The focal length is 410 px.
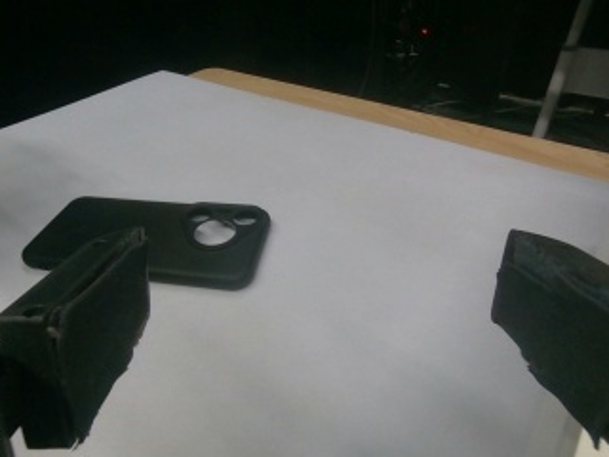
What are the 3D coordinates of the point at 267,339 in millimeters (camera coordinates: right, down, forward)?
(-21, 62, 228)

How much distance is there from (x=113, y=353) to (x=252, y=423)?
13.5cm

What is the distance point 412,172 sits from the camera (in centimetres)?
36.1

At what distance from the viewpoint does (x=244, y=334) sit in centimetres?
23.1

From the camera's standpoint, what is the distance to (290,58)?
1552 millimetres

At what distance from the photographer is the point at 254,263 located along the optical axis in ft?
0.875

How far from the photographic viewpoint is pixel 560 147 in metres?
0.433

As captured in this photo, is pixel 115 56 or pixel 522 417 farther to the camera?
pixel 115 56

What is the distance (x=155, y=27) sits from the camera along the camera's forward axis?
4.182 ft

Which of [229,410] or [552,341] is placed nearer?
[552,341]

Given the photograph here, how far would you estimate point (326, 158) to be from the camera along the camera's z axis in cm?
38.2

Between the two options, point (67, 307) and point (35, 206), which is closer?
point (67, 307)

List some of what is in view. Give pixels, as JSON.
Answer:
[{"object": "case", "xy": [153, 235]}]

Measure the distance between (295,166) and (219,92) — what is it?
21.9cm

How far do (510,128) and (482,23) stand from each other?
0.438m

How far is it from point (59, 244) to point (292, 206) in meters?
0.171

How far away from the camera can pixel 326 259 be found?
0.277 m

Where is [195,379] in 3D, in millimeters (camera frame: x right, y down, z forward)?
(-56, 78, 208)
